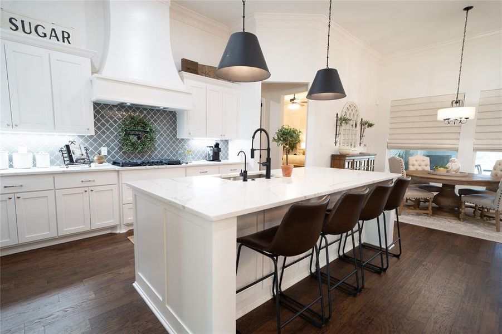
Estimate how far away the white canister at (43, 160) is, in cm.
302.3
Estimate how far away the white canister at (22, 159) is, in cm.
285.4
